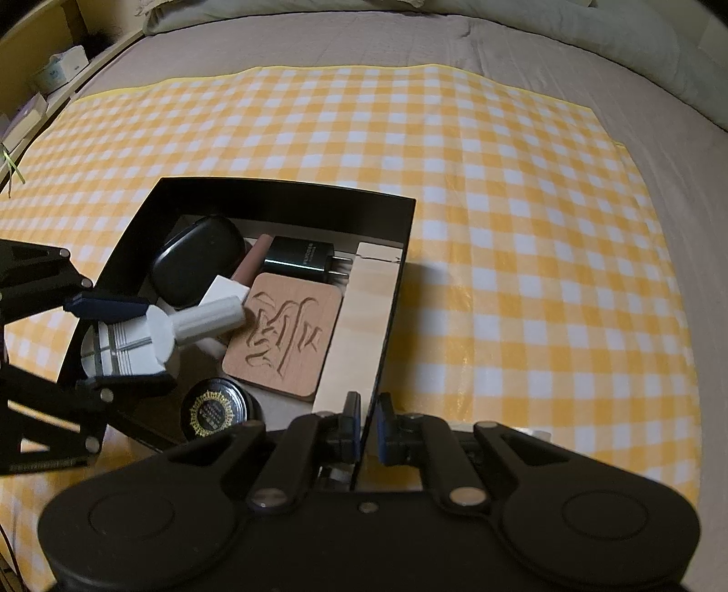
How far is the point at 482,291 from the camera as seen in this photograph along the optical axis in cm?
24.5

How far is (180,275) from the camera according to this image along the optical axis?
219mm

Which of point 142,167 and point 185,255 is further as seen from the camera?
point 142,167

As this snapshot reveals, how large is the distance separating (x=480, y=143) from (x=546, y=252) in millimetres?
141

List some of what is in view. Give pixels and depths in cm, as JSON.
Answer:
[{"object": "black charger", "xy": [300, 260], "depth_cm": 23.0}, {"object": "black oval case", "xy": [198, 267], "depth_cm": 22.3}, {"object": "carved wooden coaster", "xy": [284, 335], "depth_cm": 20.9}, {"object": "pale wood panel", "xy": [359, 337], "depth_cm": 21.1}, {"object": "gold emblem", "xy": [216, 412], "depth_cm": 18.8}, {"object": "black box", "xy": [282, 194], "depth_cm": 21.4}]

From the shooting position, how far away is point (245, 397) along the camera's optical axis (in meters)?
0.195

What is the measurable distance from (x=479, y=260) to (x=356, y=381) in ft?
0.452

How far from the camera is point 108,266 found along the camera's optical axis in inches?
7.15

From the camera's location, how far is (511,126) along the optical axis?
0.330 metres

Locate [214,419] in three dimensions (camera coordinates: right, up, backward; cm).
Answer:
(-9.7, -6.4, -18.6)

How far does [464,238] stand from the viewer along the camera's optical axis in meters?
0.265

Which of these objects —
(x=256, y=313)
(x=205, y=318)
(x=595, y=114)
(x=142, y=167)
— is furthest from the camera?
(x=595, y=114)

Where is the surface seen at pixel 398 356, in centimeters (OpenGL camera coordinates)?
(1.7, -2.7, -22.5)

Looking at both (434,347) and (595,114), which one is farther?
(595,114)

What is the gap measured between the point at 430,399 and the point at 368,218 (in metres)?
0.125

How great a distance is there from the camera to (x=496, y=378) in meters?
0.217

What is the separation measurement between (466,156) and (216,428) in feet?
1.050

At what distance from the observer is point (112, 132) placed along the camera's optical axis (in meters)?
0.343
